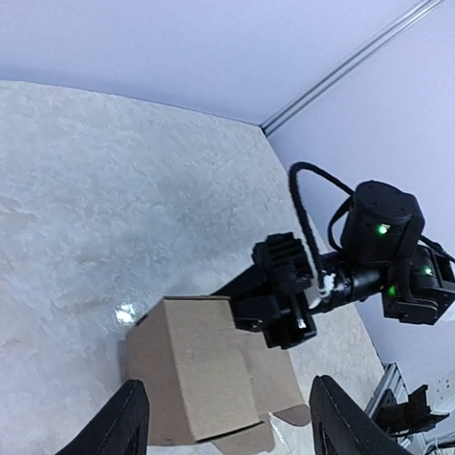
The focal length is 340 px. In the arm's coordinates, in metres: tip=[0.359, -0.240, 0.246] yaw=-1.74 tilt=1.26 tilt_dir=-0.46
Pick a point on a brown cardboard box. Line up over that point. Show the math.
Brown cardboard box: pixel (213, 378)
Where the gripper would land: (44, 419)
Offset right in the picture ≈ 0.085 m
Offset up in the picture ≈ 0.040 m
Picture right, in the arm's axes = (cos(yaw), sin(yaw)) = (cos(-1.74), sin(-1.74)) = (-0.168, -0.986)
Picture up, in the arm's axes = (-sin(yaw), cos(yaw)) = (0.986, -0.168)
Move = offset right · picture right + offset up · picture up = 0.085 · (-0.168, -0.986) + 0.040 · (0.986, -0.168) = (0.025, -0.091) m
New position = tip + move = (0.359, -0.240) + (0.025, -0.091) = (0.384, -0.331) m
Distance to move = √(0.025² + (-0.091)²) = 0.094 m
Lined up before moving (within 0.02 m)? 0.094 ≥ 0.02, so no
